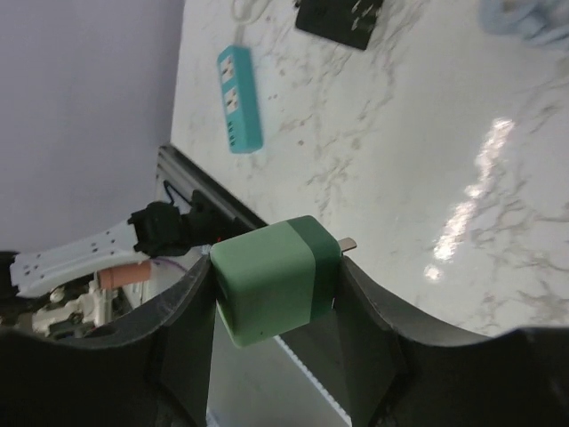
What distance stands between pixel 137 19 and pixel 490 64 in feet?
2.21

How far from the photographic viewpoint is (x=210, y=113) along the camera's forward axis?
2.120 ft

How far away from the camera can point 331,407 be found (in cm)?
47.2

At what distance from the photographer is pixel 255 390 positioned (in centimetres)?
62.0

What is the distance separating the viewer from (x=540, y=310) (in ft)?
0.91

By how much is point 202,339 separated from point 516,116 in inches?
11.63

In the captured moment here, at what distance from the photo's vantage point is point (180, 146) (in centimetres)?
75.9

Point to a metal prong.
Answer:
(347, 243)

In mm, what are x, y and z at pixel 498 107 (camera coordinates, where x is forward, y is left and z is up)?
(284, -178, 88)

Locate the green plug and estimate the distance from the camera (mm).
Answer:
(274, 283), 123 mm

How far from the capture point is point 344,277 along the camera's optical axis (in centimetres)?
11.8

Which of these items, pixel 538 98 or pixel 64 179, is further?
pixel 64 179

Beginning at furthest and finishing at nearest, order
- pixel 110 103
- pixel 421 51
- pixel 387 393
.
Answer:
pixel 110 103, pixel 421 51, pixel 387 393

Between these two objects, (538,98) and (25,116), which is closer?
(538,98)

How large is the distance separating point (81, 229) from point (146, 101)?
34.3 cm

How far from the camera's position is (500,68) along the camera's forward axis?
0.919ft

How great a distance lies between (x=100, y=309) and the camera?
1358 mm

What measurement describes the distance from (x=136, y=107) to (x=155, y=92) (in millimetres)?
53

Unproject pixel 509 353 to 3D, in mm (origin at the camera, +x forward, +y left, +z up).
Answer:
(37, -24, -15)
